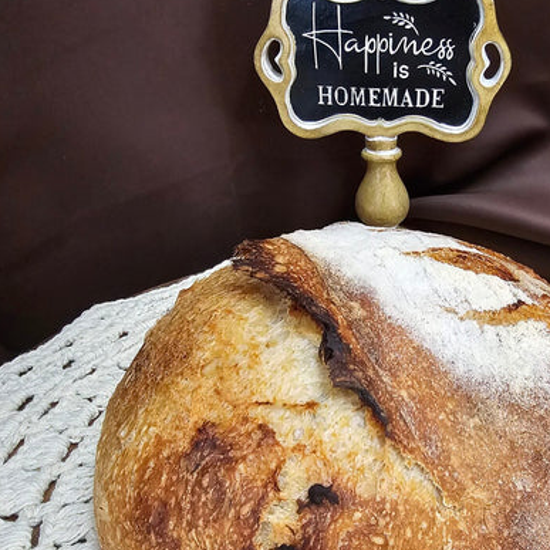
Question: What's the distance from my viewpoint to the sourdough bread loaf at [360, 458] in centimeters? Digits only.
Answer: 50.6

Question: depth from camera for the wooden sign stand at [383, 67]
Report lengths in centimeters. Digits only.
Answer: 69.1

